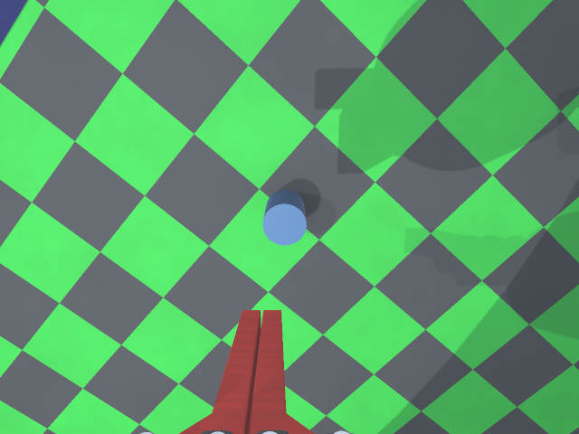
- the cylinder at (284, 218) depth (from camera): 242 millimetres
- sensor-to-surface at (254, 128) distance: 262 millimetres
- the surface at (91, 72) z-depth: 251 millimetres
- lens-to-surface at (368, 162) distance: 268 millimetres
- greater camera distance (the surface at (403, 41), the surface at (49, 259)): the surface at (49, 259)
- the surface at (222, 347) depth: 315 millimetres
